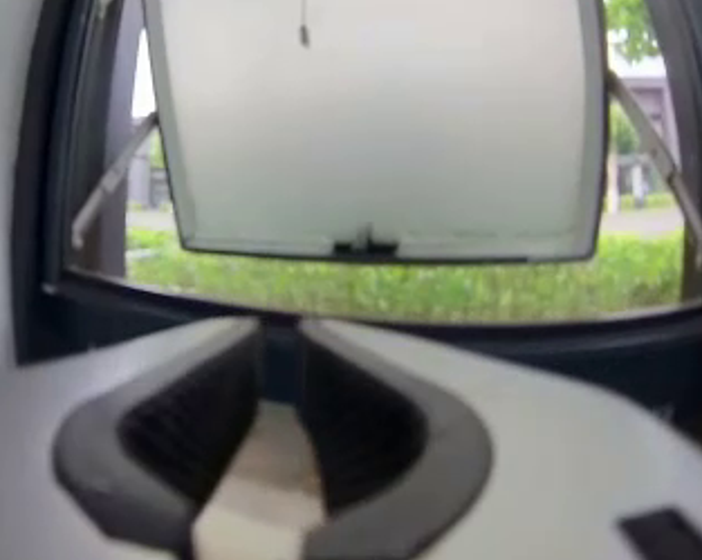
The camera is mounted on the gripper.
How far away does the point at <377, 21> sit from the point where this was shot?

Around 44.4 cm.

Need depth of the point at <274, 50> from the camera.

I'd estimate 48.4 cm.

how far away is the point at <559, 137> from the camera in this shot

I'd estimate 50.9 cm.

How far from the camera would you say the point at <353, 79> is?

About 50.0 cm from the camera.

Does the point at <202, 316> appear deeper in the image than the point at <308, 7>? Yes or no?

No

Report the depth value at the point at <373, 173>.

I'd estimate 58.2 cm.

